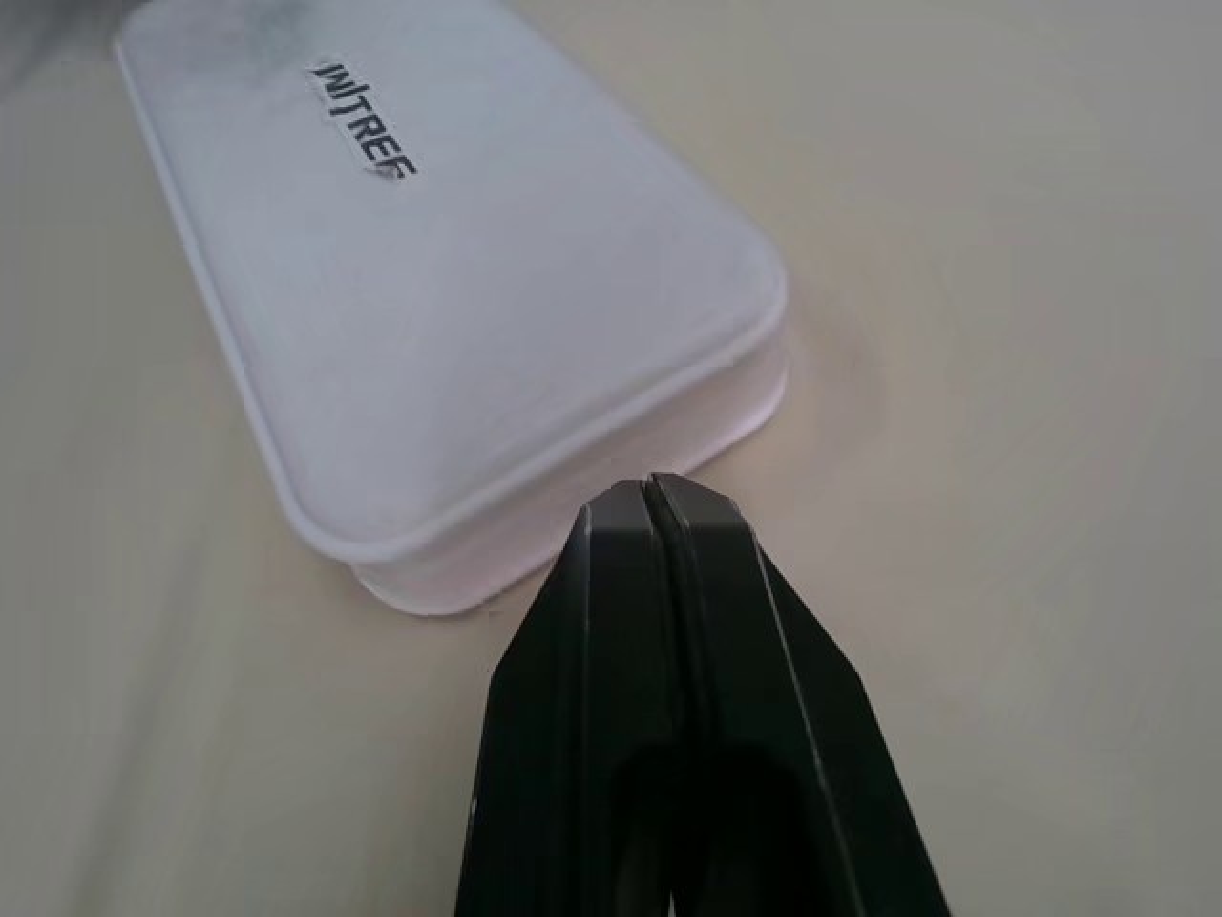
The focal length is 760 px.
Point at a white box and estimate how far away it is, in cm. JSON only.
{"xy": [485, 306], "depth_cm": 11.8}
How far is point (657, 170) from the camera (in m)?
0.129
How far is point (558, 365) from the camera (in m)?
0.109
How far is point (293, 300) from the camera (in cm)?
12.7
